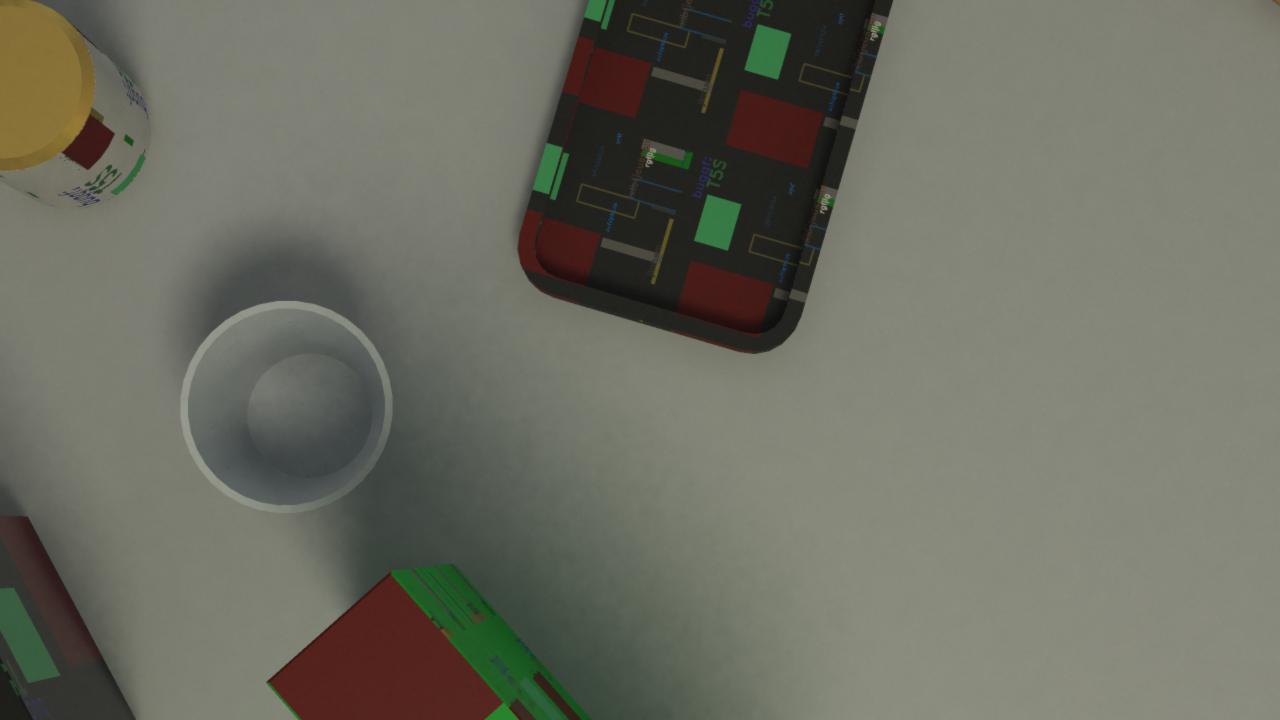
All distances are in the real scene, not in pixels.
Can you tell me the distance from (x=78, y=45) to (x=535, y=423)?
0.248m

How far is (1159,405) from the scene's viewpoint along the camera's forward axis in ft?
3.594

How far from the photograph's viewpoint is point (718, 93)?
3.614 ft

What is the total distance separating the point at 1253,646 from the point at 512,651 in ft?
1.044

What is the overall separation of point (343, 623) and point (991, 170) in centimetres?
40.9

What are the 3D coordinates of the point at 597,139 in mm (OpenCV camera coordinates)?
(-18, -93, 1100)

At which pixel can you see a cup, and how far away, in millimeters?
(286, 406), 1091 millimeters

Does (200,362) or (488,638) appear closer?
(488,638)

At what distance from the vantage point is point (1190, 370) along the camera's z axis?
3.597 feet

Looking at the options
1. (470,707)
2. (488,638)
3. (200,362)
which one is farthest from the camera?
(200,362)

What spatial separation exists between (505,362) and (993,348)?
20.5 cm

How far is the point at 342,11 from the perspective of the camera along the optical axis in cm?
110.7

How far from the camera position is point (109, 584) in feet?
3.577

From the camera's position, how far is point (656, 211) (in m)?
1.098

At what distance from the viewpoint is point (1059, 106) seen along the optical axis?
1.104 meters

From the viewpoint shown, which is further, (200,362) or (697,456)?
(697,456)

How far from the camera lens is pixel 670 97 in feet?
3.613

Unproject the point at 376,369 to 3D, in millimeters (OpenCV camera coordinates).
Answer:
(-103, 4, 1025)
